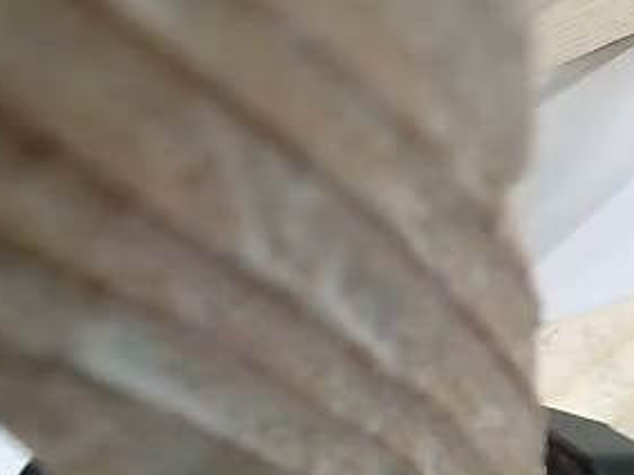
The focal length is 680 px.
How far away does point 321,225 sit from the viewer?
54 mm

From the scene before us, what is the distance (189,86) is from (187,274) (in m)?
0.01

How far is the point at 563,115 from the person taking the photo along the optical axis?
284 millimetres

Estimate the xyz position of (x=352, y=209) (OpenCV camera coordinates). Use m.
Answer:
(0.003, -0.002, 0.055)

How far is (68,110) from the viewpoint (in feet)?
0.16

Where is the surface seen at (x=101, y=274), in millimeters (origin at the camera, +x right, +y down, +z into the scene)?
(-16, 3, 52)

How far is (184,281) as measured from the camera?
53 millimetres

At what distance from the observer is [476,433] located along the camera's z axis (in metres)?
0.06

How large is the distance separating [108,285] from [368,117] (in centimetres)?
2.3

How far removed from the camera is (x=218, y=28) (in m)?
0.05

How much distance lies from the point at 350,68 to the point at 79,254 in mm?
24

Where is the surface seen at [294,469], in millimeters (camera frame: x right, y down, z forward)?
(-2, 19, 54)

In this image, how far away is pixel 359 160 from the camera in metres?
0.06

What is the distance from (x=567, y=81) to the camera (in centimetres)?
29.4

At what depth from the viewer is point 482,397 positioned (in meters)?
0.06
